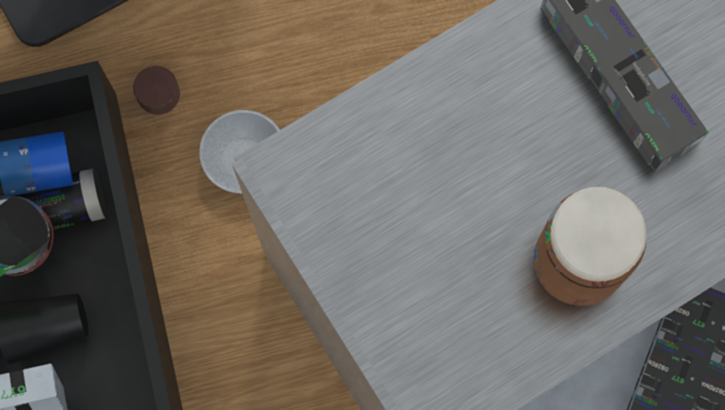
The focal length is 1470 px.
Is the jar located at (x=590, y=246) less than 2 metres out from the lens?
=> yes
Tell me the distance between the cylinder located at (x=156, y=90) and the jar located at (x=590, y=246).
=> approximately 0.71 metres
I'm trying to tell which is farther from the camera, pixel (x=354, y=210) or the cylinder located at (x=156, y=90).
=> the cylinder located at (x=156, y=90)
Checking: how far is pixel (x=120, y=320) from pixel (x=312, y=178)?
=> approximately 0.47 metres
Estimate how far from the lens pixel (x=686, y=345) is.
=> approximately 1.35 metres
